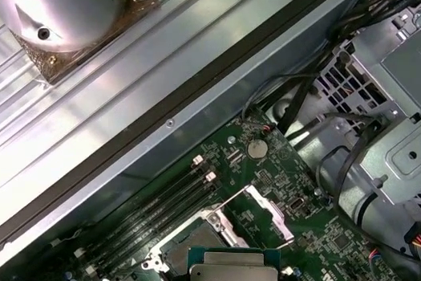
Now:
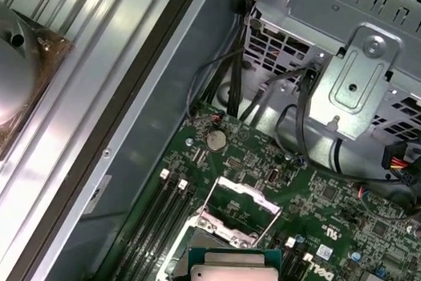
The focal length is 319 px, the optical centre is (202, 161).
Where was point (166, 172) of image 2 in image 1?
[200, 158]
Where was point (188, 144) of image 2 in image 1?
[230, 141]
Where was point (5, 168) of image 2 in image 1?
[53, 93]
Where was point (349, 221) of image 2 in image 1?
[349, 276]
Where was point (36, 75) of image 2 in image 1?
[115, 19]
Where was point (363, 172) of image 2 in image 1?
[381, 235]
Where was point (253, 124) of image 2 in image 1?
[296, 147]
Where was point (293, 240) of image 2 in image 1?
[290, 270]
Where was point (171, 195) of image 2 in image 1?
[194, 181]
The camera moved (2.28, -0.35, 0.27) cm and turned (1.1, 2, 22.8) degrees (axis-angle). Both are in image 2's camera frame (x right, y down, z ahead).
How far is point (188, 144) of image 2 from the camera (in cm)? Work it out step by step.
Same point in image 1: (230, 141)
Lens distortion: small
Corrected for the turn = (230, 141) rotated by (-1.1, -2, -22.8) degrees = (210, 140)
Parallax in x = 210 - 188 = 22 px
Pixels from centre = 210 - 202 = 8 px
Depth = (focal length · move right - pixels from centre · move ahead) / parallax = (319 · 2.28 - 8 · 0.27) / 22 = (727.32 - 2.16) / 22 = 725.16 / 22 = 33.0 cm
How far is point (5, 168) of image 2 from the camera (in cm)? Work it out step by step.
Same point in image 1: (53, 93)
Lens distortion: small
Corrected for the turn = (53, 93) rotated by (-1.1, -2, -22.8) degrees = (26, 164)
Parallax in x = 26 - 5 = 21 px
Pixels from centre = 26 - 202 = -176 px
Depth = (focal length · move right - pixels from centre · move ahead) / parallax = (319 · 2.28 - (-176) · 0.27) / 21 = (727.32 - (-47.52)) / 21 = 774.84 / 21 = 36.9 cm
